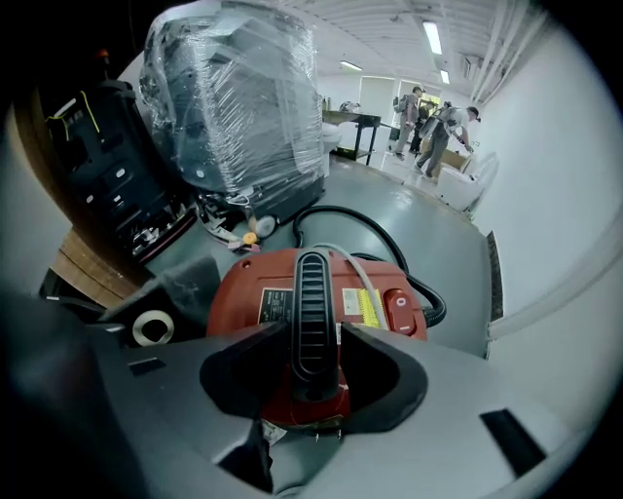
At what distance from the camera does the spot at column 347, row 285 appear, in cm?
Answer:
15.5 centimeters
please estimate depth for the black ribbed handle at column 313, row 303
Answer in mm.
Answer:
111 millimeters
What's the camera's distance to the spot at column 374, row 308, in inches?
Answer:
5.5 inches
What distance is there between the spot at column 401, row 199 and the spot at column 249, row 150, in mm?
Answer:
1145 millimeters
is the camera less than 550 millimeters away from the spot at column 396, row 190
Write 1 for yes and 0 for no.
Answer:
0
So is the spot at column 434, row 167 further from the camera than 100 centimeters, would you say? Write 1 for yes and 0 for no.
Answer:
1
